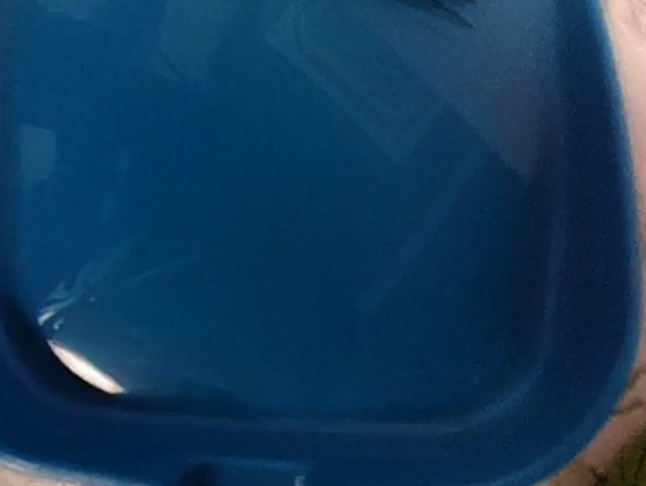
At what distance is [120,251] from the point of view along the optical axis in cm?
9.9

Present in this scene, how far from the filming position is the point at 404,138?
0.10 metres

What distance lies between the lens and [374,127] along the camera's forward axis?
10.4cm

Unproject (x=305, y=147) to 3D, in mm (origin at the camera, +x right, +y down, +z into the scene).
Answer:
(-3, -17, 103)

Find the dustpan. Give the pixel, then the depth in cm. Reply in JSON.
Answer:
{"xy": [270, 207], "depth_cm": 10.1}

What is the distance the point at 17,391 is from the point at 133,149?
4.9cm

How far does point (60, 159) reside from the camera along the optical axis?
0.10 meters

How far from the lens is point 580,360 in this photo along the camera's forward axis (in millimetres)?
93

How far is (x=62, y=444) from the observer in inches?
3.36

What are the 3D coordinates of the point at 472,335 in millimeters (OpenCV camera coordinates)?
(26, 15, 99)

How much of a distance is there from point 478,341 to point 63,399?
7.3cm

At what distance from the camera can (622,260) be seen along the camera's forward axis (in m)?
0.09

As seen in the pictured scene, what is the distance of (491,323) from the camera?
0.10 meters

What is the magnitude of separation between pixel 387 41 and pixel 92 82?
5.6 centimetres

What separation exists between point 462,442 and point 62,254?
0.253ft
